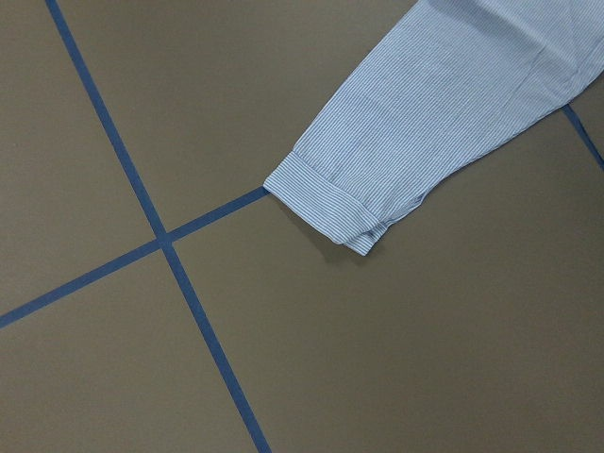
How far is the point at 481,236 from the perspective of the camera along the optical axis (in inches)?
15.87

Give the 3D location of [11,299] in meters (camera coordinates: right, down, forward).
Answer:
(-0.258, 0.063, 0.387)

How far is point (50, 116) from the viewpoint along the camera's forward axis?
41.7 cm

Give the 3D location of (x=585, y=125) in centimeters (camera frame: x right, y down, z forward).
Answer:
(27.4, -10.1, 42.4)

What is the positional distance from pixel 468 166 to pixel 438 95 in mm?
75

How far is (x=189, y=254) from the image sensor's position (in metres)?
0.396

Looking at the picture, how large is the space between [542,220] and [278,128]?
26.0 centimetres

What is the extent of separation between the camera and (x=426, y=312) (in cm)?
39.0

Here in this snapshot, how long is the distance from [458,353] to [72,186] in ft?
1.246

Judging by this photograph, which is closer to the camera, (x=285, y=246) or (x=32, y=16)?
(x=285, y=246)

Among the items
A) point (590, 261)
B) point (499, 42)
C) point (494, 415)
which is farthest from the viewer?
point (499, 42)

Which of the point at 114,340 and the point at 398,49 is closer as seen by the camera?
the point at 114,340

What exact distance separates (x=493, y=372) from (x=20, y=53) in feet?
1.757

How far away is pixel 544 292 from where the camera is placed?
39.5 centimetres

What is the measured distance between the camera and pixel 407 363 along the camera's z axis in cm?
38.2

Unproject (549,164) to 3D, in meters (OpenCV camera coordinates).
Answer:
(0.235, -0.061, 0.416)

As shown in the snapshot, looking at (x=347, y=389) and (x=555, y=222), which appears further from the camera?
(x=555, y=222)

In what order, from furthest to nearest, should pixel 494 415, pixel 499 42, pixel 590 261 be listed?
pixel 499 42 > pixel 590 261 > pixel 494 415

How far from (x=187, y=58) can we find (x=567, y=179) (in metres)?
0.383

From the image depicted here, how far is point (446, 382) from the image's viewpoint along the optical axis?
379 mm

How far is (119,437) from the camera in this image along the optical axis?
36.8 cm

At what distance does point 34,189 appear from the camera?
0.404m

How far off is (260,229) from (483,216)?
0.679 feet
